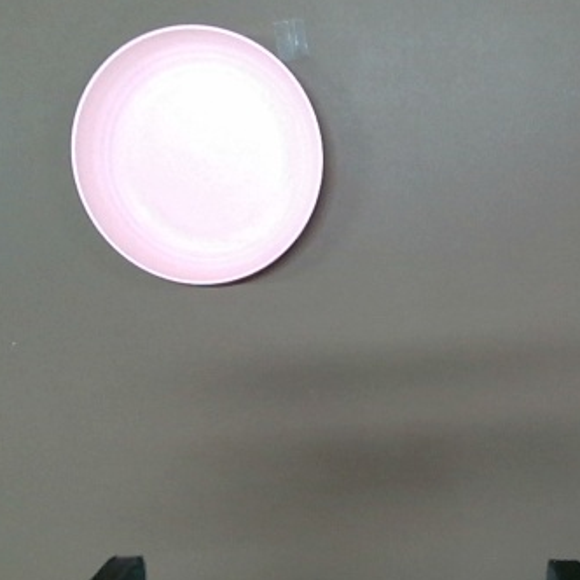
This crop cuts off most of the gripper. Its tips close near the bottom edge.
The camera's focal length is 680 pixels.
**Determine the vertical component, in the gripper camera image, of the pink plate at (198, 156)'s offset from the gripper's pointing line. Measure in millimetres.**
Up by 159 mm

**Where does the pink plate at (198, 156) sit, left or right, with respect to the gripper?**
Left

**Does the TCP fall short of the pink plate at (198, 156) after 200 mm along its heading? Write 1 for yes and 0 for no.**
1

